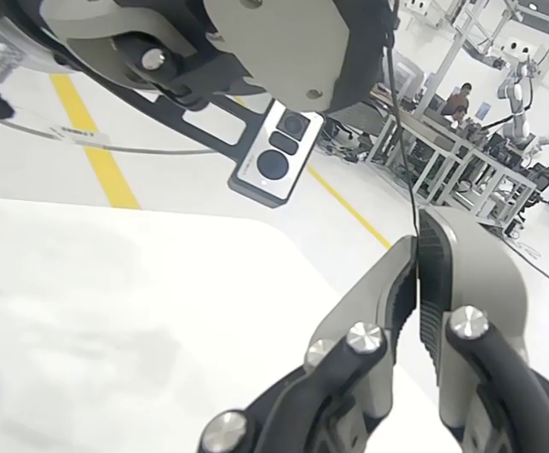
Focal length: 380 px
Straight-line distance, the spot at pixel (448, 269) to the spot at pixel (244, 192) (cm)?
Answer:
Roughly 18.5 cm in a straight line.
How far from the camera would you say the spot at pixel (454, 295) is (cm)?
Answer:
Roughly 8.8 cm.
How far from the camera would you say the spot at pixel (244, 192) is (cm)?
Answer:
Maybe 26.4 cm.
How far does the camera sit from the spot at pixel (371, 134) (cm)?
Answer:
It's 415.5 cm away.
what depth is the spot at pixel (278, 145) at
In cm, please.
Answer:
Maybe 25.0 cm.
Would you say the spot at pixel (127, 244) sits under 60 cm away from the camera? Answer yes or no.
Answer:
yes
